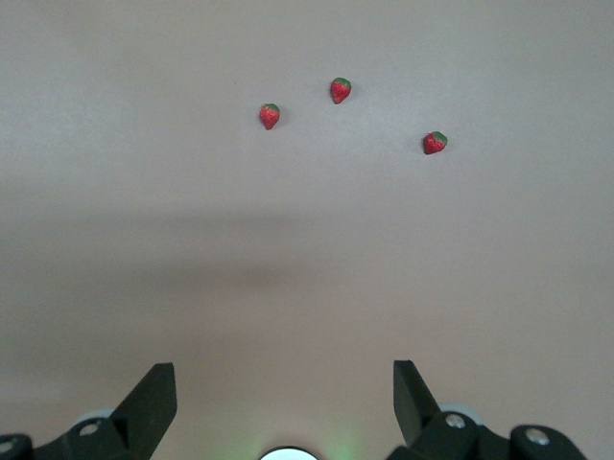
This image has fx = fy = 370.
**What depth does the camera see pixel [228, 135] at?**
approx. 60.9 centimeters

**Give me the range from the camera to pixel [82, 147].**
approx. 61.8 centimeters

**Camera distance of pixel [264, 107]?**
approx. 58.0 centimeters

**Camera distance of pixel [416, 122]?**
approx. 59.7 centimeters

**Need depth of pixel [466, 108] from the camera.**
approx. 59.1 centimeters

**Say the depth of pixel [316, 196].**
approx. 62.5 centimeters

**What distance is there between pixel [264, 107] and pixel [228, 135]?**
approx. 7.7 centimeters

